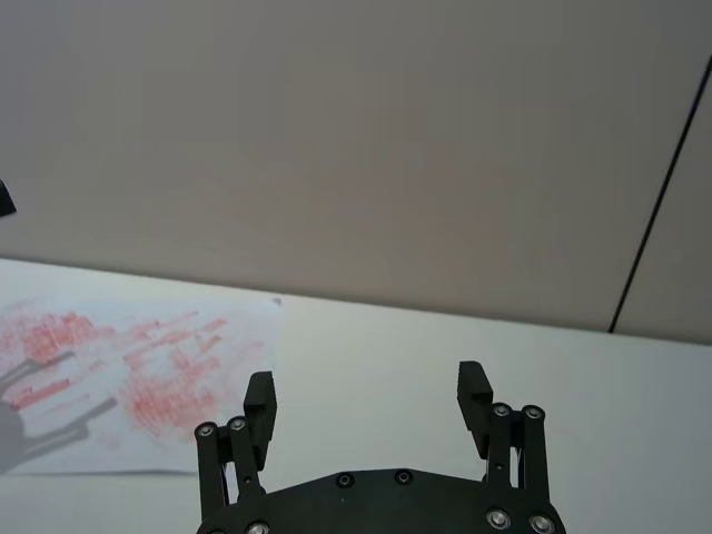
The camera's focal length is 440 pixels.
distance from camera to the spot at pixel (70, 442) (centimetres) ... 31.8
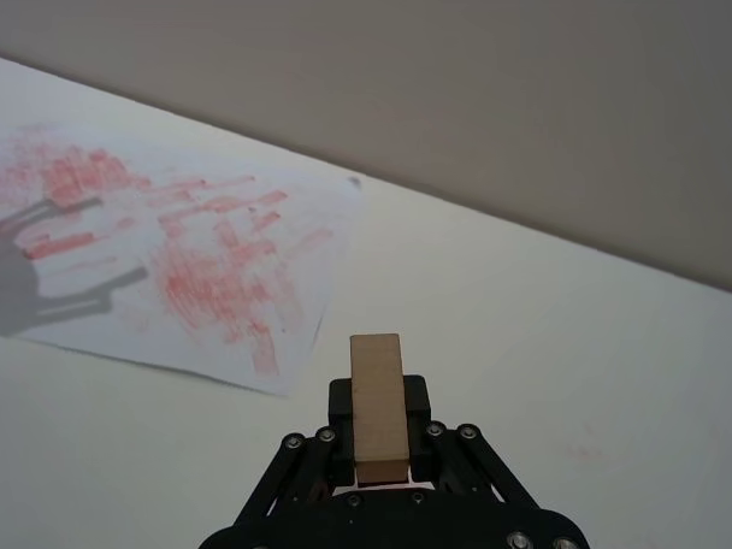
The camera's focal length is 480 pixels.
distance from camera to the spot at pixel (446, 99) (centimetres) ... 33.6
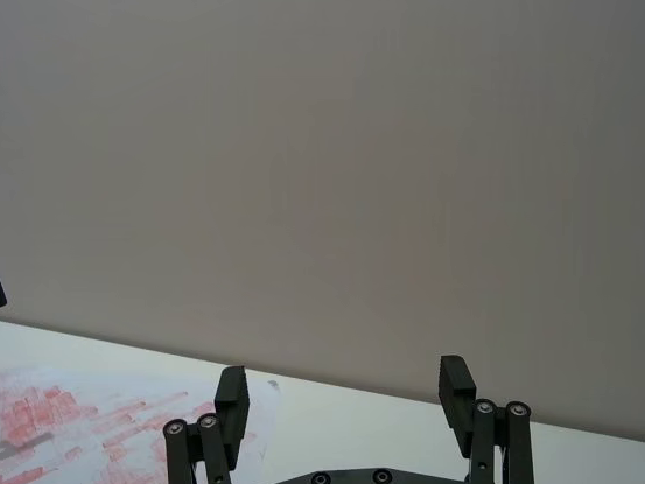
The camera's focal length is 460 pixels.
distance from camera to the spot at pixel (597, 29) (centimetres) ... 28.1
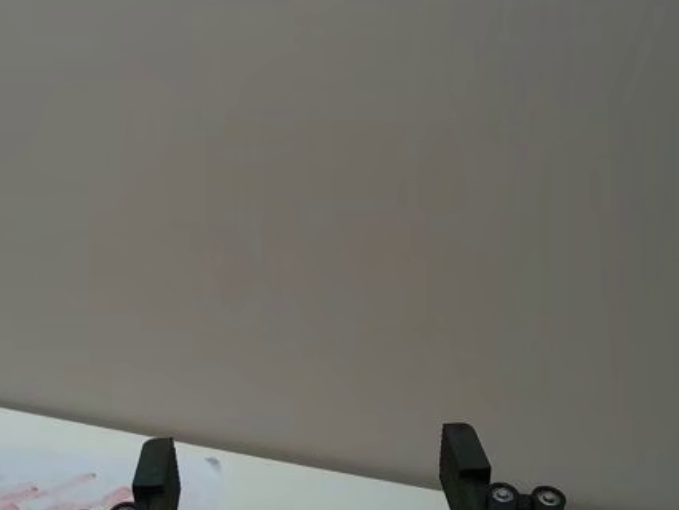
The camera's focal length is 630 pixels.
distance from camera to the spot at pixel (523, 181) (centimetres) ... 34.2
